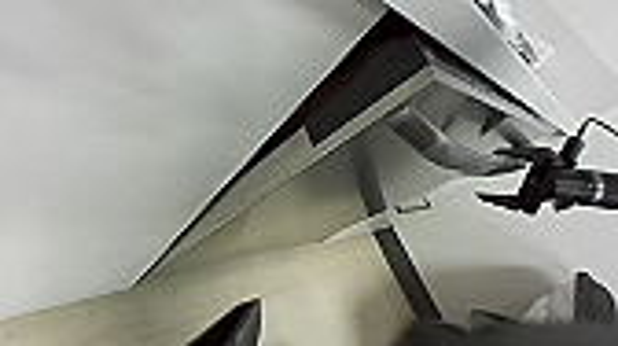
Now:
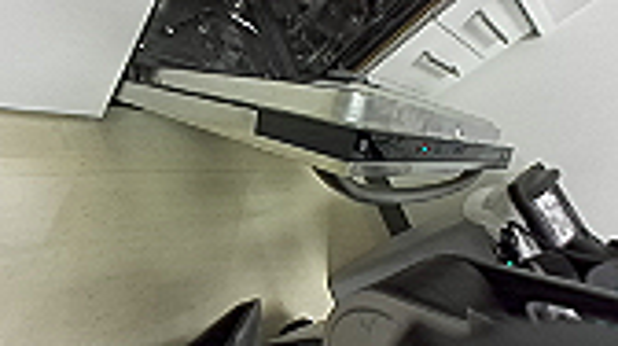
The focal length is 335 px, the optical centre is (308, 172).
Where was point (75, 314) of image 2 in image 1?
out of view
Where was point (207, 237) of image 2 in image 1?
[217, 291]
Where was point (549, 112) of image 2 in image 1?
hidden
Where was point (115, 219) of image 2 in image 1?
hidden
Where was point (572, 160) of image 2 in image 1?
hidden
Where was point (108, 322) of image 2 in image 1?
out of view
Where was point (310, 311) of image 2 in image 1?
out of view
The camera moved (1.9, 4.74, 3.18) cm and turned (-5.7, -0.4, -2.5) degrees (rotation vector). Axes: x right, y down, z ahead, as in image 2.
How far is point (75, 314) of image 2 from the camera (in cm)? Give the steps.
Same point in image 1: out of view, so can't triangulate
Depth ≈ 68.2 cm
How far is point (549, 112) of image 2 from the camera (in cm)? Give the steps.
Same point in image 1: hidden, so can't triangulate
Depth ≈ 112.7 cm
